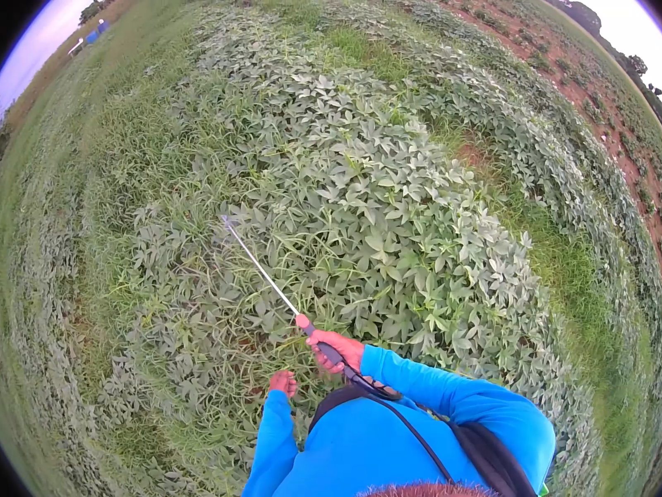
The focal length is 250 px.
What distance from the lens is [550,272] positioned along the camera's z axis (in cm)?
127.2

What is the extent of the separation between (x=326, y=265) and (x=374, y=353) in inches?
28.31

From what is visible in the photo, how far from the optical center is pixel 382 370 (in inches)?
17.02

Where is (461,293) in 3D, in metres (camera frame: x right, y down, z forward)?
(0.617, 0.208, 1.079)

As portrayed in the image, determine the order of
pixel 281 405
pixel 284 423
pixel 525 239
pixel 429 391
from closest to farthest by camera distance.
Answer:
pixel 429 391
pixel 284 423
pixel 281 405
pixel 525 239

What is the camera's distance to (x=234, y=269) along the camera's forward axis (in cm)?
114.4

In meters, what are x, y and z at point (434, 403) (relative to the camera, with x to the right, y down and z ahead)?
(0.189, 0.286, 0.378)

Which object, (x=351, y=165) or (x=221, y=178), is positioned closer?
(x=351, y=165)

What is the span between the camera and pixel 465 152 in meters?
1.607

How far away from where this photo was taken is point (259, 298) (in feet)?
3.719

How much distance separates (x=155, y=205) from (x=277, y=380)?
1.242m

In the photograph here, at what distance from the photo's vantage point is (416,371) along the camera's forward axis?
0.415 meters

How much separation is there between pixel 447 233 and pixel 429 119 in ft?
3.357

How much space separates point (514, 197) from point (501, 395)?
170.7cm

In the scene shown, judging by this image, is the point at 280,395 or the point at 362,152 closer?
the point at 280,395

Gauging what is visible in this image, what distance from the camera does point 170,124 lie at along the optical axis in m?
1.442

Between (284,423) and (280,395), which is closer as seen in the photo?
(284,423)

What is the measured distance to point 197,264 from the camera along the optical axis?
1.162 m

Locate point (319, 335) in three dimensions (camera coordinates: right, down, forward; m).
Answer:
(-0.023, 0.167, 0.468)

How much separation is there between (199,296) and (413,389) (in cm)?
104.9

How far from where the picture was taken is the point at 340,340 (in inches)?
18.12

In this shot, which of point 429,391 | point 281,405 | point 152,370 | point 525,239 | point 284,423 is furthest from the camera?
point 525,239

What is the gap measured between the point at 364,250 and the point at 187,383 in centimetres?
109.2
